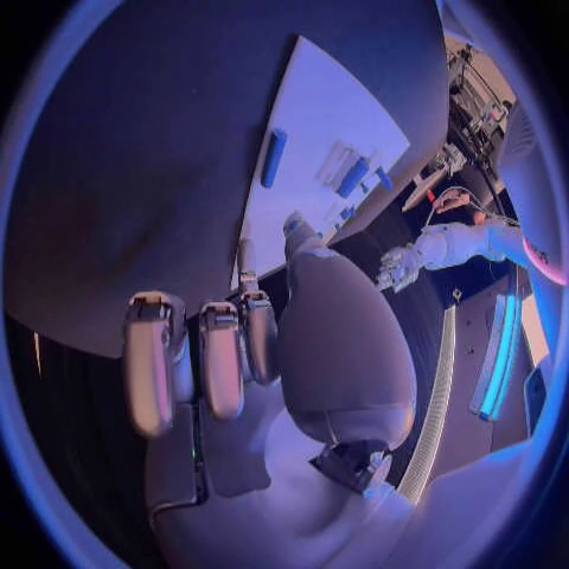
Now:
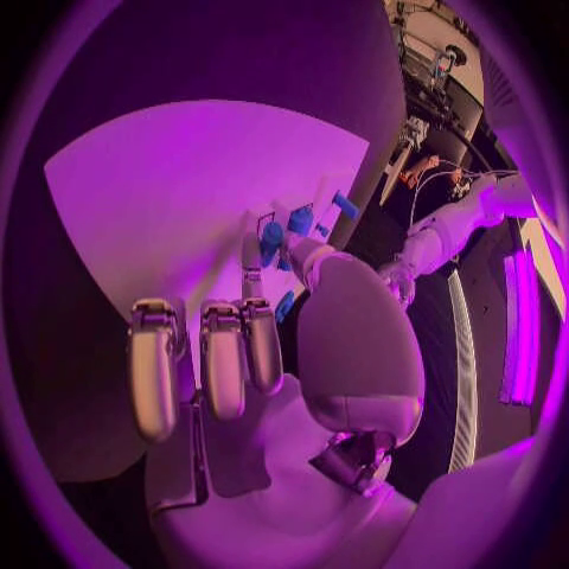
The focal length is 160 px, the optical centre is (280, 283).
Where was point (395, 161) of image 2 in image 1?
[426, 177]
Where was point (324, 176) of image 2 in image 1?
[377, 150]
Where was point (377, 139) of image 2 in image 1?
[418, 144]
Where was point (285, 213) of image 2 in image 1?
[356, 156]
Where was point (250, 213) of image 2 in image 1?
[340, 144]
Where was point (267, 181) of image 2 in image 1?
[352, 132]
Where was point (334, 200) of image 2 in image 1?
[377, 172]
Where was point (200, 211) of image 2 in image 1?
[325, 124]
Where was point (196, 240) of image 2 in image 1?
[314, 138]
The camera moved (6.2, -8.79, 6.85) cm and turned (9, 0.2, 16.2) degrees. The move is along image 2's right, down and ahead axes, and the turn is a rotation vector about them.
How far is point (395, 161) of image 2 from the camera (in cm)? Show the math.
In image 1: (426, 177)
Lens distortion: too large to triangulate
Depth ≈ 108.5 cm
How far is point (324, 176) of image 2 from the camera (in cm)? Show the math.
In image 1: (377, 150)
Lens distortion: too large to triangulate
Depth ≈ 18.6 cm
